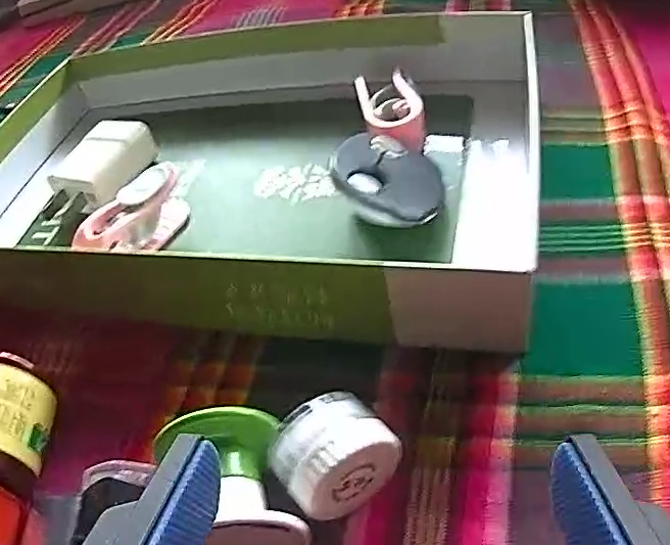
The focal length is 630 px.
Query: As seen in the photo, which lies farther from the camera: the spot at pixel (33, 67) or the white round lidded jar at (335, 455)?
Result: The spot at pixel (33, 67).
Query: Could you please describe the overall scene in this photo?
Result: An open green and white box sits on a colourful cloth, holding a white plug-like block, a dark rounded object and some pink items. In front of it are a green and white spool-shaped object, a white round container and a yellow and red item at the left edge. Two blue-padded gripper fingers reach in from the bottom.
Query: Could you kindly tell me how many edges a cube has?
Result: A cube has twelve edges.
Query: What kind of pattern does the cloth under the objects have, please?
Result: Multicoloured plaid stripes
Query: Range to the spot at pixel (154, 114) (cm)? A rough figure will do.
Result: Approximately 31 centimeters.
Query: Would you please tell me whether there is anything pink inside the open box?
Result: Yes, there is.
